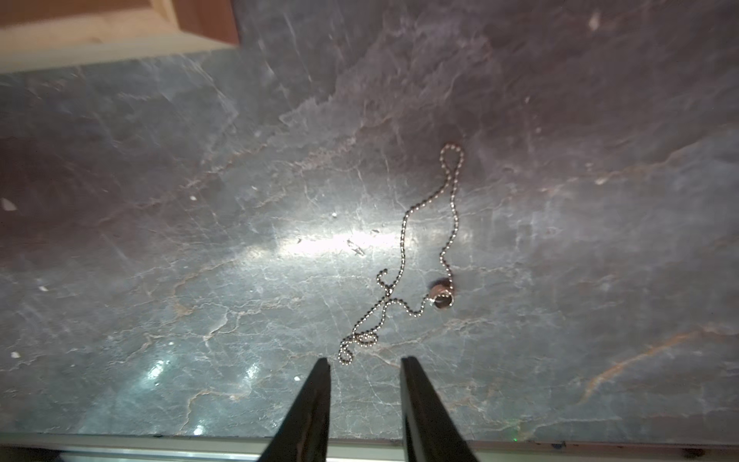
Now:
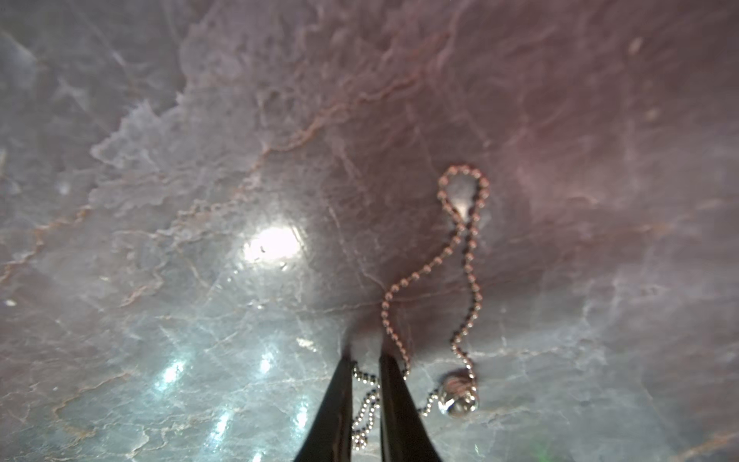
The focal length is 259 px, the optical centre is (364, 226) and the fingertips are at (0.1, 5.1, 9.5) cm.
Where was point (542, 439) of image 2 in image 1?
[496, 352]
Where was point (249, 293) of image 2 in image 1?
[330, 207]
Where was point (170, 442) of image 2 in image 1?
[240, 327]
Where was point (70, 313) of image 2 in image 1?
[224, 209]
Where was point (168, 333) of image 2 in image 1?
[275, 230]
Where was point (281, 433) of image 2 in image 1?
[320, 325]
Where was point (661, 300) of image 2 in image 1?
[558, 238]
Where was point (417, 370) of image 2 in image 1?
[417, 276]
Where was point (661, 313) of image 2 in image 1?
[560, 248]
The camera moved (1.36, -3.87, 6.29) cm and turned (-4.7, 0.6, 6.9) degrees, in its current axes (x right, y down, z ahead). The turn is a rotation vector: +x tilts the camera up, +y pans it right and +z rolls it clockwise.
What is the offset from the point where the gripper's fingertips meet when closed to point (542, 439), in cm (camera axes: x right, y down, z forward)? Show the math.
In image 1: (496, 352)
Lens distortion: small
With the camera's turn undone = (496, 352) rotated by (4.7, -0.6, -6.9) degrees = (501, 310)
Disparity in y = 310 - 439 = -129 px
Pixels from centre = 310 - 226 = 84 px
Depth = (focal length * move down - pixels from centre * move ahead) / disparity = (259 * (-3.87) - 84 * 6.29) / (-129) = (-1002.33 - 528.36) / (-129) = -1530.69 / (-129) = 11.9 cm
Right of the camera ~ 8.2 cm
Down from the camera ~ 9.1 cm
Offset = (right, down, depth) - fingertips = (8.2, 9.1, 11.9) - (0.1, 5.1, 9.5) = (8.1, 4.0, 2.4) cm
If I closed now, would that point be between the fingertips? no
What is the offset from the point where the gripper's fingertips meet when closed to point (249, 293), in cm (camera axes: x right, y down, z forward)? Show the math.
In image 1: (330, 207)
Lens distortion: small
With the camera's turn undone = (330, 207) rotated by (4.7, -0.6, -6.9) degrees = (324, 190)
Disparity in y = 190 - 293 = -103 px
Pixels from centre = 190 - 226 = -36 px
Depth = (focal length * move down - pixels from centre * move ahead) / disparity = (259 * (-3.87) - (-36) * 6.29) / (-103) = (-1002.33 - (-226.44)) / (-103) = -775.89 / (-103) = 7.5 cm
Right of the camera ~ -3.4 cm
Down from the camera ~ 1.8 cm
Offset = (right, down, depth) - fingertips = (-3.4, 1.8, 7.5) - (0.1, 5.1, 9.5) = (-3.5, -3.3, -2.0) cm
If I closed now, would that point be between the fingertips? no
